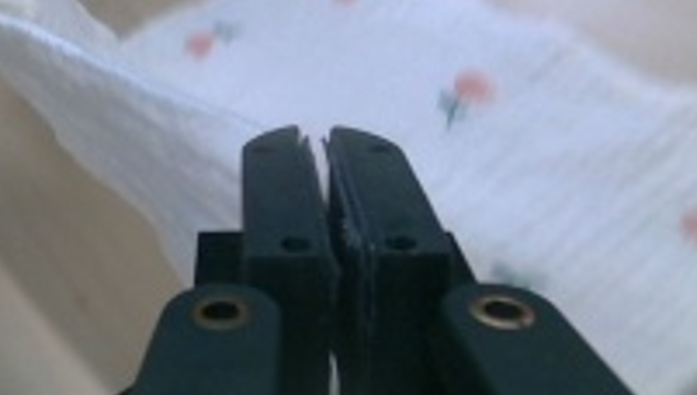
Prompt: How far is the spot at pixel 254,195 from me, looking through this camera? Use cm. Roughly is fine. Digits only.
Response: 9

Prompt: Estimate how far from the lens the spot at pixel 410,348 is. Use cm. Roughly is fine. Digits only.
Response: 8

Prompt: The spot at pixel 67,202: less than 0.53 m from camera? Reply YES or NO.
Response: YES

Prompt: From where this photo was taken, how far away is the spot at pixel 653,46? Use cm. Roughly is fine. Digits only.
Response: 31

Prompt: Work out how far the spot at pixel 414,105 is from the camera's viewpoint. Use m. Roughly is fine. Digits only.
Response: 0.31

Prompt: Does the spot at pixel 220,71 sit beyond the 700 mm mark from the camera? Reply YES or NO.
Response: NO

